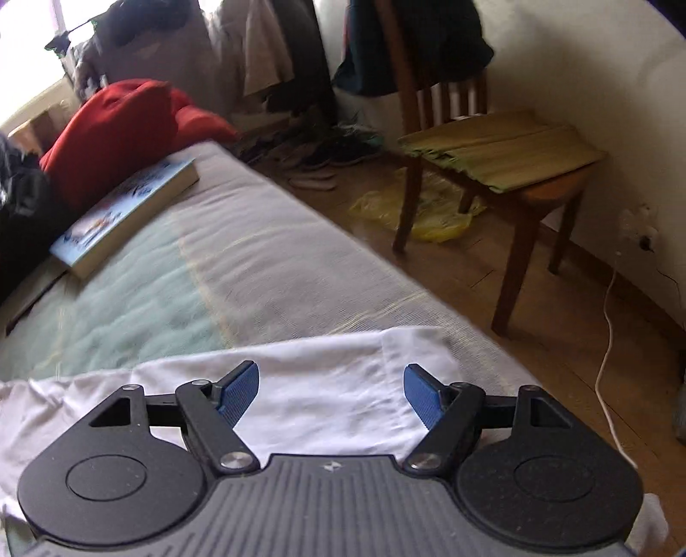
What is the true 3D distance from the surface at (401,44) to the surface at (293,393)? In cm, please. That's roughly 73.3 centimetres.
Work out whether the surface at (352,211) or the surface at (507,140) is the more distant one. That's the surface at (352,211).
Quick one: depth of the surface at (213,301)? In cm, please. Depth: 25.3 centimetres.
